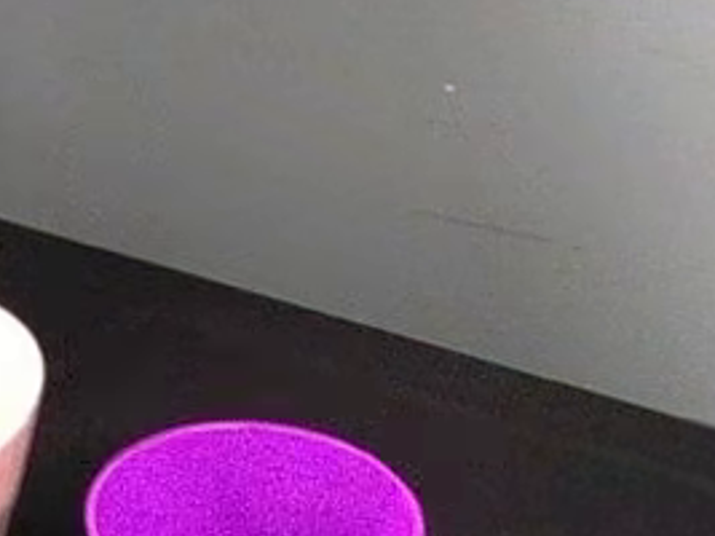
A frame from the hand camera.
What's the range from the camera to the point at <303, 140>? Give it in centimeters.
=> Roughly 79.3 cm.
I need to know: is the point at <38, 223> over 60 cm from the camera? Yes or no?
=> yes
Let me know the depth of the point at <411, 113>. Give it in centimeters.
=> Somewhere near 75.3 cm.
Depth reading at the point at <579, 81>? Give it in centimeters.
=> About 70.1 cm.
